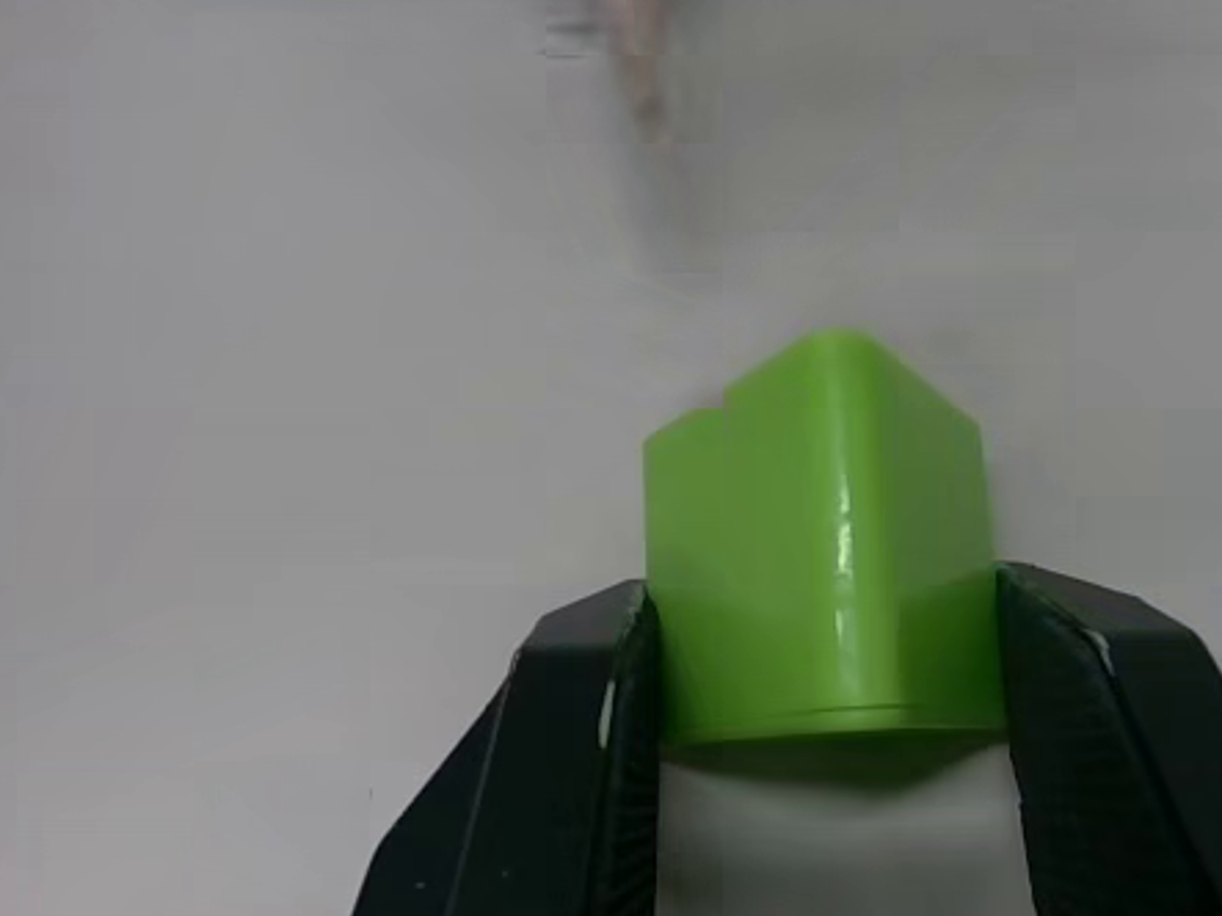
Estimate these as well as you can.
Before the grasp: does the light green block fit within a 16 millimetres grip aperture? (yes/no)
No
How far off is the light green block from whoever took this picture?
82 millimetres
